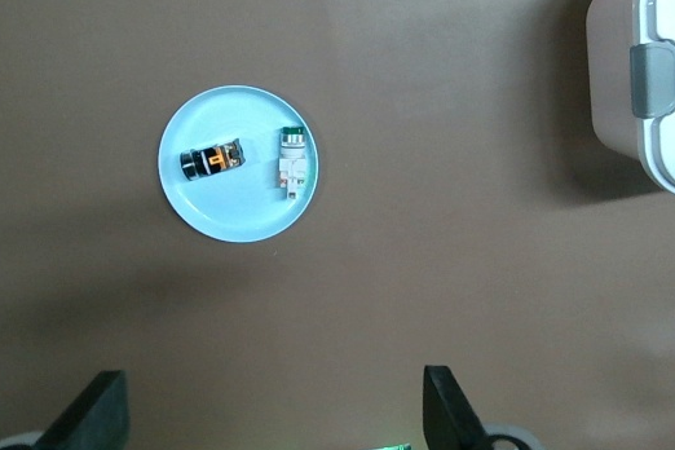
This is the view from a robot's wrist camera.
[request] Which way, right or left, should a helper shove the component near <198, 163>, as seen by the camera, so the gap between it and the gripper grows?
[reply] left
[request] A person stands in front of the camera, facing it. Which of their hands, left or right, is farther from the component near <198, 163>?
[reply] left
